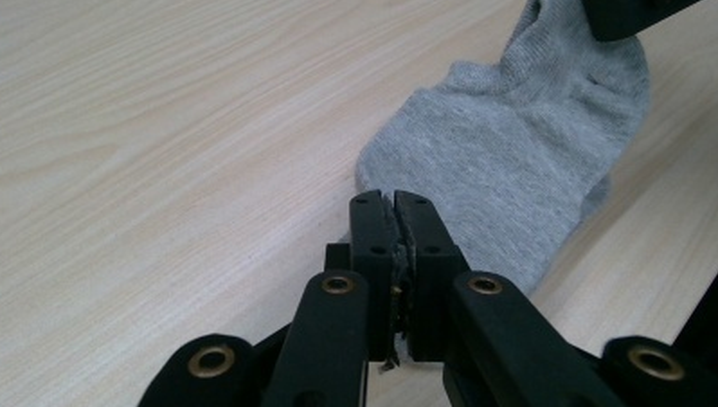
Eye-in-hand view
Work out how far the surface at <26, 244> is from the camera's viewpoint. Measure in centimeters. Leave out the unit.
16.9
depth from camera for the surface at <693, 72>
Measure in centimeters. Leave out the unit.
25.2
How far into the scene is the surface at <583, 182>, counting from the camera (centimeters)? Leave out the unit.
17.1
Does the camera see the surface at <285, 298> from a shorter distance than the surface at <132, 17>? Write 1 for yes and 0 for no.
1
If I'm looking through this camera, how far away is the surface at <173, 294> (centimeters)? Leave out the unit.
16.0
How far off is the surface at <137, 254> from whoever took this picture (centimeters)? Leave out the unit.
16.8
